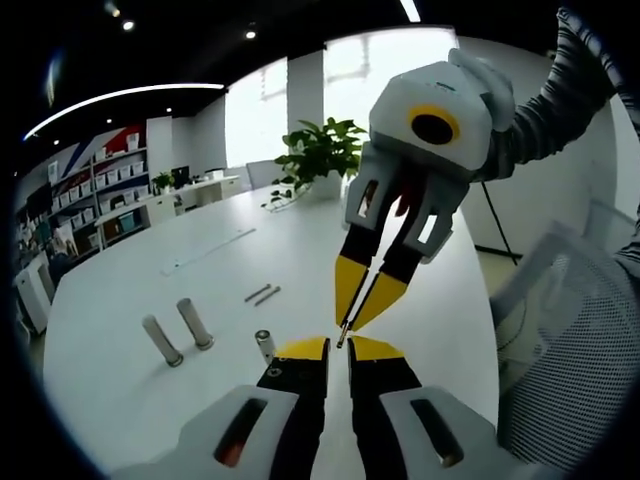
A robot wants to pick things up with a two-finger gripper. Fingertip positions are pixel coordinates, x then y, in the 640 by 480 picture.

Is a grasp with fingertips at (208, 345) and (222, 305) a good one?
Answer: No

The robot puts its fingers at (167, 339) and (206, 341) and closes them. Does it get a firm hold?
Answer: No

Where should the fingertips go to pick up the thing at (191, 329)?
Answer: [[179, 331], [208, 316]]

